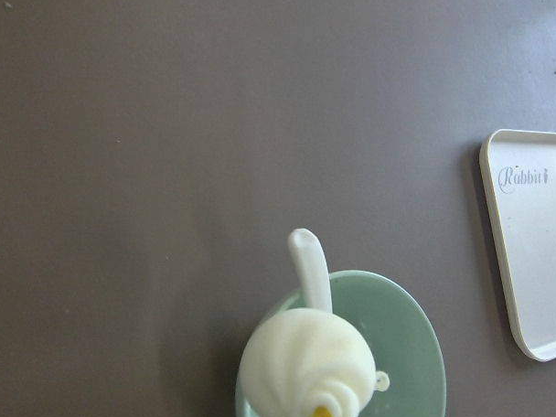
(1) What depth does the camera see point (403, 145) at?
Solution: Approx. 13.9 in
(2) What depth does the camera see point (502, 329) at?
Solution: Approx. 14.5 in
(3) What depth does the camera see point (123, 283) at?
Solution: Approx. 9.1 in
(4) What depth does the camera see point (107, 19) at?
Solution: Approx. 10.0 in
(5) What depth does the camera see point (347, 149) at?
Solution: Approx. 12.8 in
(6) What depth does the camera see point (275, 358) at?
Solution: Approx. 6.8 in
